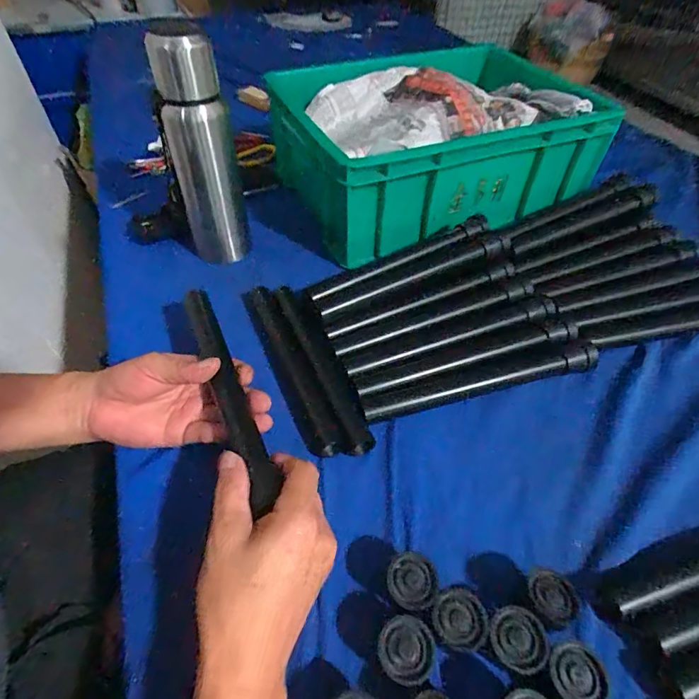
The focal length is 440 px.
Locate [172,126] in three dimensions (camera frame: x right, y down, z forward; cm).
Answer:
(-17.9, -22.7, 44.2)

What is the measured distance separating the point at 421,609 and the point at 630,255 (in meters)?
0.51

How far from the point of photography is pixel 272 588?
0.814 feet

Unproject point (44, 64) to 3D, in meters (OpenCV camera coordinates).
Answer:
(-0.976, -0.912, 1.392)

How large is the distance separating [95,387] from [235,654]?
0.24m

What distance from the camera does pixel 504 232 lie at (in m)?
0.54

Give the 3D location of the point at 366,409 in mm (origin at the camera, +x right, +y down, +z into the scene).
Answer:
(16, 56, 406)

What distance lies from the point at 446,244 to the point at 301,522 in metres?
0.37

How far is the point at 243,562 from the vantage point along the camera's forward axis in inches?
9.91

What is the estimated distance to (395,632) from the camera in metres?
0.28

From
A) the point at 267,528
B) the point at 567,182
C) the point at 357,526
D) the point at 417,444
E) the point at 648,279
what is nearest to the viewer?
the point at 267,528

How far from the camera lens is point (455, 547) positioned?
13.17 inches

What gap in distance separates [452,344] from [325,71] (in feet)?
1.59

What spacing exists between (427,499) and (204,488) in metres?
0.19

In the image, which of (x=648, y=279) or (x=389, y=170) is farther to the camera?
(x=648, y=279)

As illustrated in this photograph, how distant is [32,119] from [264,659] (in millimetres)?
1296

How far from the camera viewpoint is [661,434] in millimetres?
402

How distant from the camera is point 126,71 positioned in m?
1.42

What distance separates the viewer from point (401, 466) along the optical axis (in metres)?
0.38

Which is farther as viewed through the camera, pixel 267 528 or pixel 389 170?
pixel 389 170

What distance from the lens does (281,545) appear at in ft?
0.84

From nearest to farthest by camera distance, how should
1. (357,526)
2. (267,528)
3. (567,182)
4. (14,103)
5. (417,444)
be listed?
(267,528), (357,526), (417,444), (567,182), (14,103)

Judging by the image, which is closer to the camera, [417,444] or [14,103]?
[417,444]
